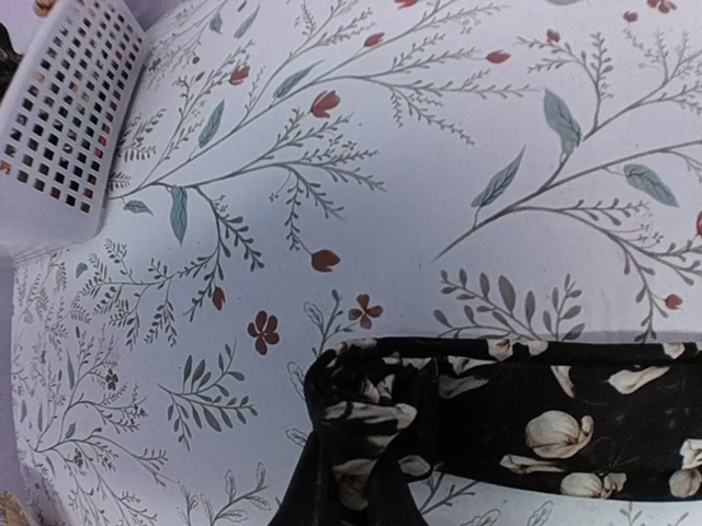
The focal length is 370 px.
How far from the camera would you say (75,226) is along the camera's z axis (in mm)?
204

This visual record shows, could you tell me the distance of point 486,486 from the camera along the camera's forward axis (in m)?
0.101

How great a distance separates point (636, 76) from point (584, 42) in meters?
0.026

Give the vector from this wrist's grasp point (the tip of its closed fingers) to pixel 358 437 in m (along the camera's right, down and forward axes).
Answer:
(0.002, -0.014, -0.021)

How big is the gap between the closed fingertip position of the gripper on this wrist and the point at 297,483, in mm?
29

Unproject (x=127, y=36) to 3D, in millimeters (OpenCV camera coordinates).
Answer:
(-180, -181, 232)

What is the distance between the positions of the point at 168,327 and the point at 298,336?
0.268ft

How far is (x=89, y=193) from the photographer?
0.695 ft

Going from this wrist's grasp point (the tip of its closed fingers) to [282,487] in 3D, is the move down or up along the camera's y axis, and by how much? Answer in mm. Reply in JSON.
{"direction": "down", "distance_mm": 41}

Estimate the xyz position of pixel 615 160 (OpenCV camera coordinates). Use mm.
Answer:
(93, -34, 104)

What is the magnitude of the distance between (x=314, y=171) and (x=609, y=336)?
0.129 meters

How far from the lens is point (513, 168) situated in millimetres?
120

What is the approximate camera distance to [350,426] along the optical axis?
0.238 feet

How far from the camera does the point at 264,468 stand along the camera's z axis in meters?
0.136

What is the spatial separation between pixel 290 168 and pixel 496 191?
0.294 feet

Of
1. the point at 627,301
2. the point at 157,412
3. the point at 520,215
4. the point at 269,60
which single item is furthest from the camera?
the point at 269,60

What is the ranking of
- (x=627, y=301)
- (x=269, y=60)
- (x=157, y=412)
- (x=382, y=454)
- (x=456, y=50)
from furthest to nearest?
(x=269, y=60)
(x=157, y=412)
(x=456, y=50)
(x=627, y=301)
(x=382, y=454)

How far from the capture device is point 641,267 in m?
0.095

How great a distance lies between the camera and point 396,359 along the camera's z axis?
0.105m

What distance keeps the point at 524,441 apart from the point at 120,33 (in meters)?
0.353

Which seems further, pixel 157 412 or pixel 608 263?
pixel 157 412

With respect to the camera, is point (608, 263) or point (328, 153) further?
point (328, 153)

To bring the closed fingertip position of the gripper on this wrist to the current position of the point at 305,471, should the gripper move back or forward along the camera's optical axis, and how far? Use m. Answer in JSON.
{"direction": "back", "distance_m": 0.022}

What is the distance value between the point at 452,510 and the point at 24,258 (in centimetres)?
39.6

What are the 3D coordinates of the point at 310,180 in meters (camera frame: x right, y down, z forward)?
(-0.016, -0.033, 0.156)

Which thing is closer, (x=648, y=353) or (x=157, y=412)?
(x=648, y=353)

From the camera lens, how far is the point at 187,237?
0.604 feet
